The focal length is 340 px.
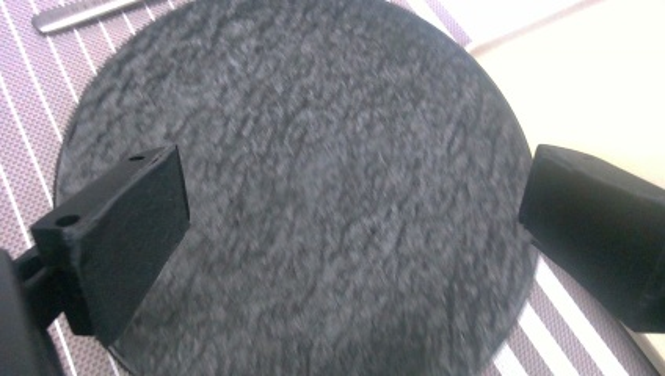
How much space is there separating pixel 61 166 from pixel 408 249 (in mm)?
148

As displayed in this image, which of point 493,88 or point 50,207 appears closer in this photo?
point 50,207

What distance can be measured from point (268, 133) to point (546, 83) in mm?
179

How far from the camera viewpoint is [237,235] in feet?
0.47

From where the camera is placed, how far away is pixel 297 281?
141mm

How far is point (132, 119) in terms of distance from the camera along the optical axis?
14.6cm

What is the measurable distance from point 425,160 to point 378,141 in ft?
0.08

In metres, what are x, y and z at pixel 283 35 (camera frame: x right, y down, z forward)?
(-0.026, -0.079, 0.175)

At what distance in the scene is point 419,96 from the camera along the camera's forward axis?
0.18 metres

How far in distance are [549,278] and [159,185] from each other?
187 mm

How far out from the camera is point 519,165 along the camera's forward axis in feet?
0.56

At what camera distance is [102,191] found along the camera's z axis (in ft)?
0.20

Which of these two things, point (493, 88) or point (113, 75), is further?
point (493, 88)

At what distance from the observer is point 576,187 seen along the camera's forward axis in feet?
0.24

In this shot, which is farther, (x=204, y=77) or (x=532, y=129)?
(x=532, y=129)

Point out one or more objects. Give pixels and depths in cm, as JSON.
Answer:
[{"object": "plate", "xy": [314, 180], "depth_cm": 15.9}]

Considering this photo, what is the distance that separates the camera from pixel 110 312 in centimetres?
6.2

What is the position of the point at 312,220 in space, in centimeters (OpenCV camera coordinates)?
(-0.9, 1.4, 15.2)
